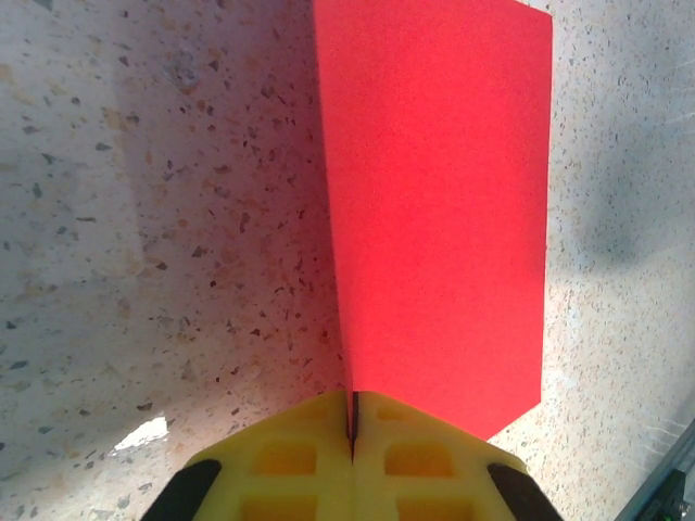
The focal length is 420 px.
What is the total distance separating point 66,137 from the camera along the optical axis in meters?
0.082

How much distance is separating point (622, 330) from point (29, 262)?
338mm

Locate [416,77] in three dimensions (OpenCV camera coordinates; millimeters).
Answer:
(23, -60, 138)

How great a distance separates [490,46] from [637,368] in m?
0.294

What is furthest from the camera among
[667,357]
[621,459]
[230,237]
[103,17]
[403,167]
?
[667,357]

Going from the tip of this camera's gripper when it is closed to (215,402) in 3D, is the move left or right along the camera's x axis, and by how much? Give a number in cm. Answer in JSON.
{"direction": "left", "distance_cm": 3.5}

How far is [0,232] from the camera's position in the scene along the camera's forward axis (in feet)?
0.253

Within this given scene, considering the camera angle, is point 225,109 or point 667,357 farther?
point 667,357

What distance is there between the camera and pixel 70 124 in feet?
0.268

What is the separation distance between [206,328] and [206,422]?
0.081ft

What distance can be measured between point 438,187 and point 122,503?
130 mm

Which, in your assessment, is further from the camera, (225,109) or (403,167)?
(403,167)

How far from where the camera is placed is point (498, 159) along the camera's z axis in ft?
0.569

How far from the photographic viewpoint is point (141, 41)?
0.088 m

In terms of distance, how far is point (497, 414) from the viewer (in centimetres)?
19.7

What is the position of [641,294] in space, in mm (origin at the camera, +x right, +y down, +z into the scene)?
(220, 26, 313)

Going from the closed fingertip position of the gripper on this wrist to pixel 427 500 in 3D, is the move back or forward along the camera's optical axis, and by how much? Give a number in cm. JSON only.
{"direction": "back", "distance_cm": 3.7}

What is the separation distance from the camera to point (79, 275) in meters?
0.086

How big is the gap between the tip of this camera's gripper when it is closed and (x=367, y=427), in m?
0.021

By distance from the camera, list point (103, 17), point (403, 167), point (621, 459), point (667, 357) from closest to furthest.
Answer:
point (103, 17), point (403, 167), point (621, 459), point (667, 357)

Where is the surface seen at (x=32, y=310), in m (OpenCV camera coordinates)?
(-0.061, 0.010, 0.081)

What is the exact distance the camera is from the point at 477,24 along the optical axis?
15.5cm

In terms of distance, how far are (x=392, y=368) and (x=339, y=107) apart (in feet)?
0.284

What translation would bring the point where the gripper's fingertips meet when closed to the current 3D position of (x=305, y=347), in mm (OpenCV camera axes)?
(-13, -9, 31)

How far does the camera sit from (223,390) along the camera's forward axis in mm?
109

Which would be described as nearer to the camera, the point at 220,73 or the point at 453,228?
the point at 220,73

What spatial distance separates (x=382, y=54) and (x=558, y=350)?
0.187 m
